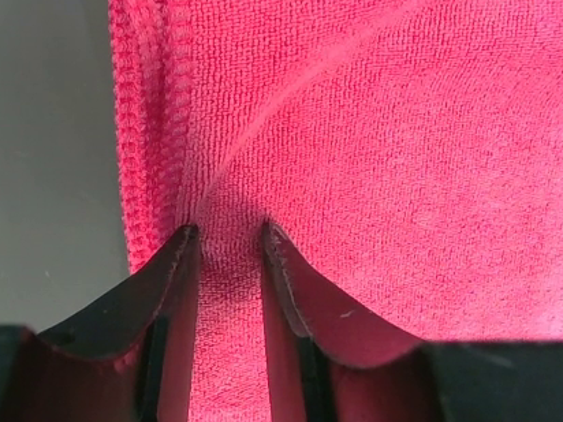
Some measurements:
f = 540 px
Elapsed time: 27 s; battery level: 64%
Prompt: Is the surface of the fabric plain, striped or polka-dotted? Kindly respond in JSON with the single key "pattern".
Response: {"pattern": "plain"}

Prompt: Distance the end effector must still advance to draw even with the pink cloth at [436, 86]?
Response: 27 mm.

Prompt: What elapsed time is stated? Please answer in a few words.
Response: 27 seconds

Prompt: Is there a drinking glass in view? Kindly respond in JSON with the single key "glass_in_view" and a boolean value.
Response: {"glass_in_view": false}

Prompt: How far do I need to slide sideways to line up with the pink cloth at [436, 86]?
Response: Right 55 mm.

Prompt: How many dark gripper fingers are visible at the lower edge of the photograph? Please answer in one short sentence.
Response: Two dark gripper fingers are visible.

